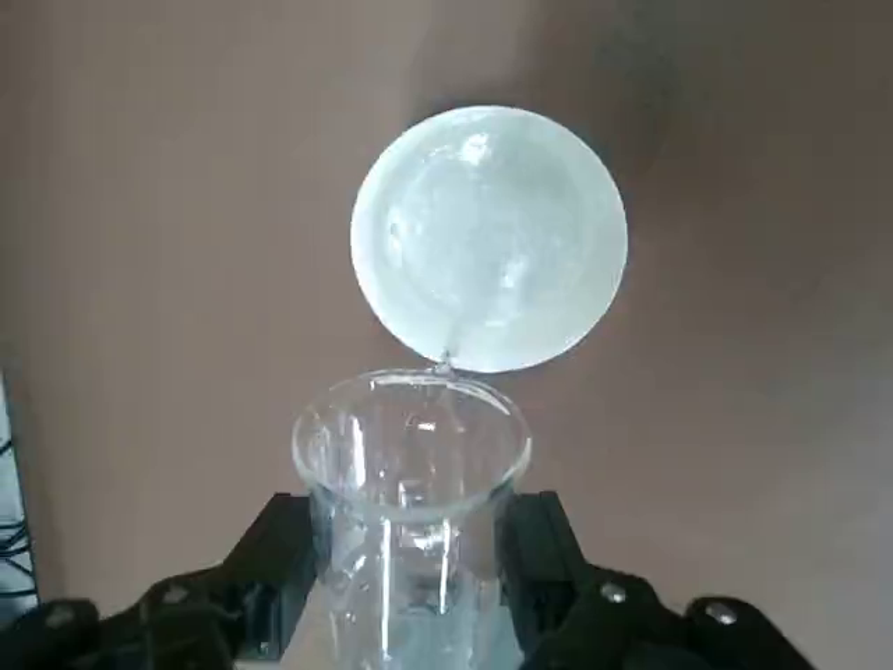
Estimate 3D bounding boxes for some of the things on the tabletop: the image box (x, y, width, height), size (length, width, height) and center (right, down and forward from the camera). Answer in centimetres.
1. white round bowl: [352, 106, 276, 267]; [11.5, 11.5, 4.5]; [2.0, -4.5, 25.3] cm

